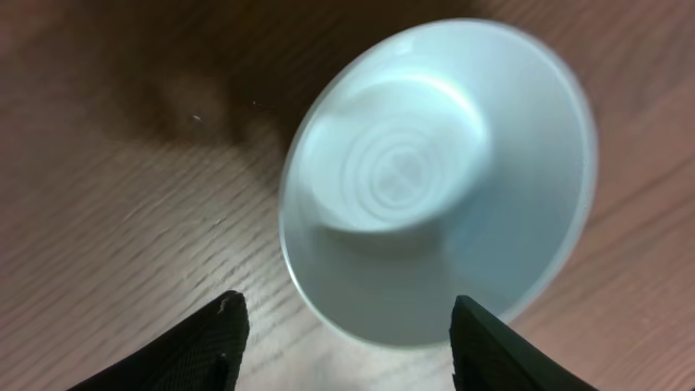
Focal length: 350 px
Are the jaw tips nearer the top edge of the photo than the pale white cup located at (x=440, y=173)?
No
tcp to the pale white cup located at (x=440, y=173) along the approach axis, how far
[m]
Around 0.082 m
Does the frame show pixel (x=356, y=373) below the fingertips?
Yes
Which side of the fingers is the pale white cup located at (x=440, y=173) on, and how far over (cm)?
4.4 cm right
